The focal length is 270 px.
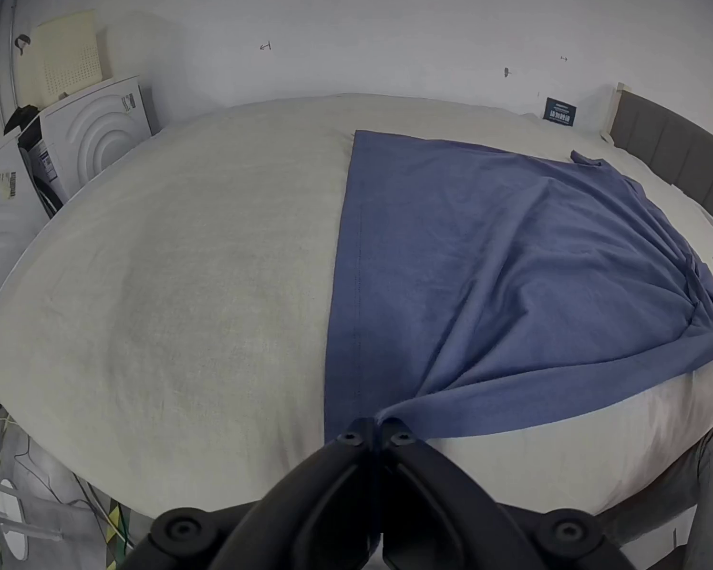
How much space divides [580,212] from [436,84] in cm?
95.4

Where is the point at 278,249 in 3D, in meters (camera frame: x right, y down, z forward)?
(-0.068, -0.031, 0.231)

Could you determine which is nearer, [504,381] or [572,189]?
[504,381]

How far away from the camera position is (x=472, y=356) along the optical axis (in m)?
0.15

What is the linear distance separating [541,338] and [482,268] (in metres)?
0.07

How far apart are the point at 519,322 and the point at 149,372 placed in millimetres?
263

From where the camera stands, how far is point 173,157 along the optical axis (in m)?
0.47

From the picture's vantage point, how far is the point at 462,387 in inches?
5.04

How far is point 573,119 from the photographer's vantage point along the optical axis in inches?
33.70

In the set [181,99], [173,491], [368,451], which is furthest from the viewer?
[181,99]

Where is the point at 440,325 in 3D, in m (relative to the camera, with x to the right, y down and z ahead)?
(0.056, 0.026, 0.173)

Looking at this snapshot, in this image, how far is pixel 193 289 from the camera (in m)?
0.20

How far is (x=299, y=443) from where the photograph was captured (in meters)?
0.13

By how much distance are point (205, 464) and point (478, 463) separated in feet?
0.50

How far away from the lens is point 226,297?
0.20m

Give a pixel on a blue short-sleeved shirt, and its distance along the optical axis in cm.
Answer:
(510,255), 20.8 cm

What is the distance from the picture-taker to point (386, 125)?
0.49m

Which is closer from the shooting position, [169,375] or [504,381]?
[504,381]
